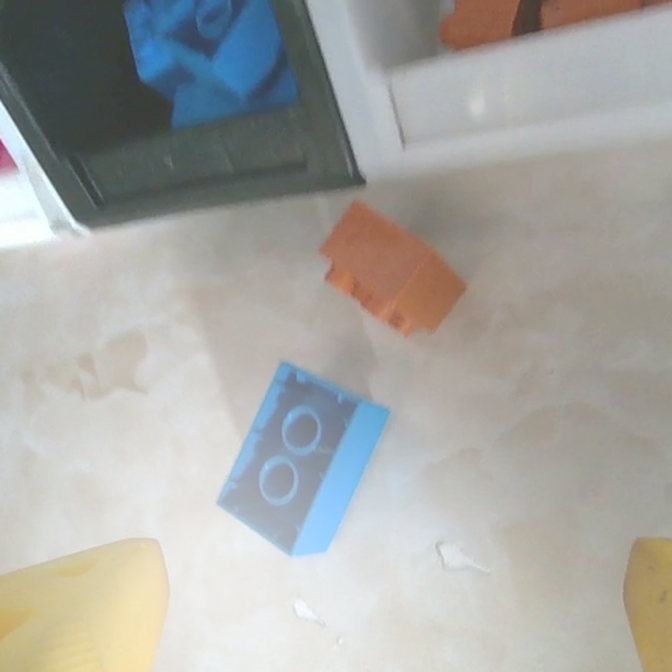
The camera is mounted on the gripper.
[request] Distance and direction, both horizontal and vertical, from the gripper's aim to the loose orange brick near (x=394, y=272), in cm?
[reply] Left 0.0 cm and up 2.0 cm
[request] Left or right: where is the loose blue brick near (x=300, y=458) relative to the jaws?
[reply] Left
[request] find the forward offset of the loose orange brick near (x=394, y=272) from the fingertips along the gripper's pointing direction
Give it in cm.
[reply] 8.5 cm
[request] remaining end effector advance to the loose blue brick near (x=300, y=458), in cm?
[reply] 7.3 cm
